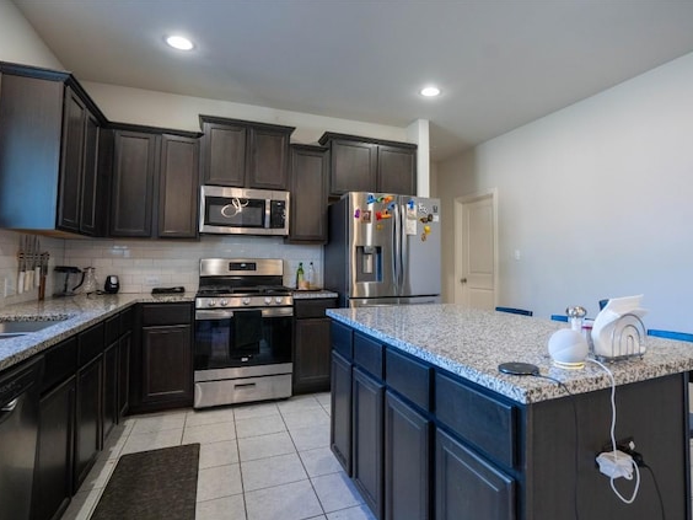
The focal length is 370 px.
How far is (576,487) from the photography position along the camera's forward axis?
947 mm

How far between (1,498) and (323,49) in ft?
9.87

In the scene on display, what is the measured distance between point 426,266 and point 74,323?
9.09ft

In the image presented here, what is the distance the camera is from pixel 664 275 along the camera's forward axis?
2.86 meters

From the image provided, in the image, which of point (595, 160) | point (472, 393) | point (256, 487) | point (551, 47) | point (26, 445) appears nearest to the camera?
point (472, 393)

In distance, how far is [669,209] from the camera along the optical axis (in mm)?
2844

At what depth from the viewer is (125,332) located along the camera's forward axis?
2.74 m

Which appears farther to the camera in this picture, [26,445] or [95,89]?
[95,89]

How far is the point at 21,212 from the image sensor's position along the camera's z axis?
2.27 m

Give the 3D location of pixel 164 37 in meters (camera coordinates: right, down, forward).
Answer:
(-1.32, -1.61, 2.74)

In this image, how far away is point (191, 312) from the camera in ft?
9.97

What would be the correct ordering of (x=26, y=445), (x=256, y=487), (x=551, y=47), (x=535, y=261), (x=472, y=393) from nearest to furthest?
1. (x=472, y=393)
2. (x=26, y=445)
3. (x=256, y=487)
4. (x=551, y=47)
5. (x=535, y=261)

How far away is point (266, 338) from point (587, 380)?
269 cm

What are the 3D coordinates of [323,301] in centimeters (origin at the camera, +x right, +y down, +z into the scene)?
(-21, 39, 343)

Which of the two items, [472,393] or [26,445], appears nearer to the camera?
[472,393]

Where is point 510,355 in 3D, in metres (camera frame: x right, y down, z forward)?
(0.51, 0.30, 1.13)

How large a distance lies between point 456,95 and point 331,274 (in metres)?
2.13

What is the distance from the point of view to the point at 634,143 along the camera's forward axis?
309cm

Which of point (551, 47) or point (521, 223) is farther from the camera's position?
point (521, 223)

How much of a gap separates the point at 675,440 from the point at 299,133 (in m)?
3.88

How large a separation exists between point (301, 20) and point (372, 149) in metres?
1.61

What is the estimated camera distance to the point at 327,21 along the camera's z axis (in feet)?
8.25

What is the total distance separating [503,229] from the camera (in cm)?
452
